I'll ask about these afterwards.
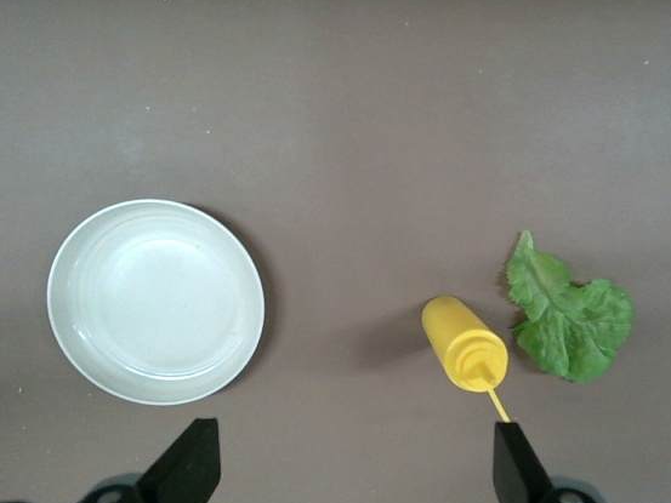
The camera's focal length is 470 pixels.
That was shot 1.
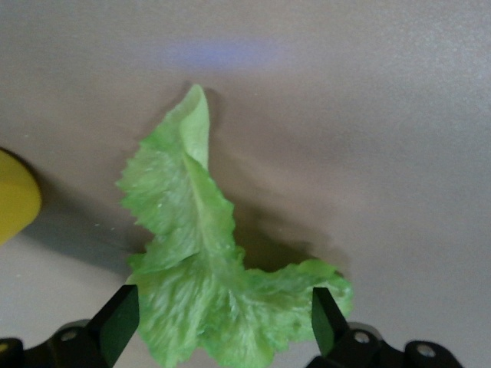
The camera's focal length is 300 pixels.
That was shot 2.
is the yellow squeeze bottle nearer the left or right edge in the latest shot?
left
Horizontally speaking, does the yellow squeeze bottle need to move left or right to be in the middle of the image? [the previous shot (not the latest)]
left
